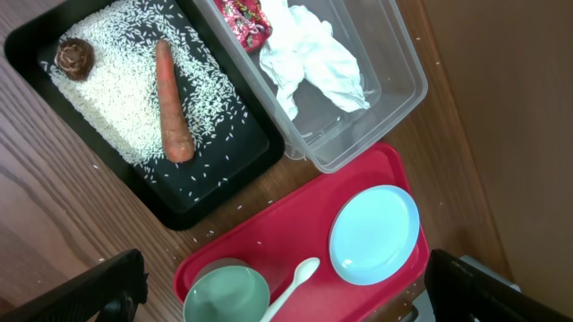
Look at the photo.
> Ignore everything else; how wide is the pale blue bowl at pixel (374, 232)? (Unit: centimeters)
18.6
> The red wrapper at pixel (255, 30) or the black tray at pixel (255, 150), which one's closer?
red wrapper
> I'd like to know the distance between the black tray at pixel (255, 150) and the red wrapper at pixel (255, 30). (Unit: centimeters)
15.7
